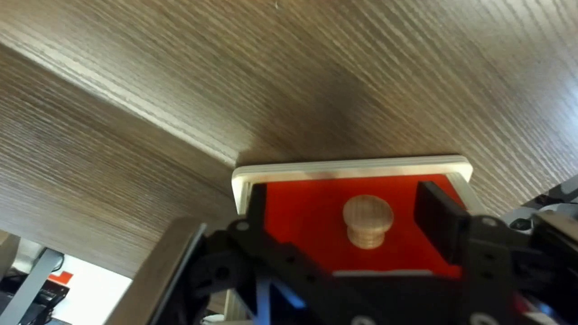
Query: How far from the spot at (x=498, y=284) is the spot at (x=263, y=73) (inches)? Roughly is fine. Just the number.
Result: 6
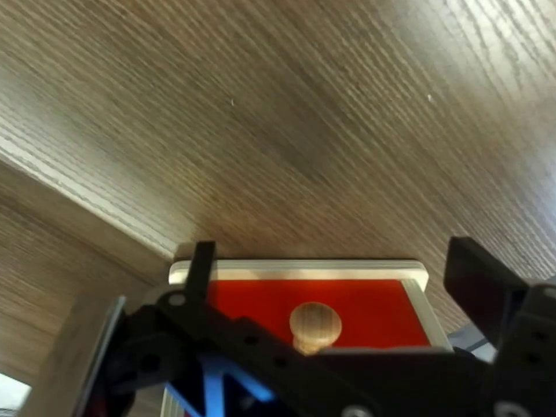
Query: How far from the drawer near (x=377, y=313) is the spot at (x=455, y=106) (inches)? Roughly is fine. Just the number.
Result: 4
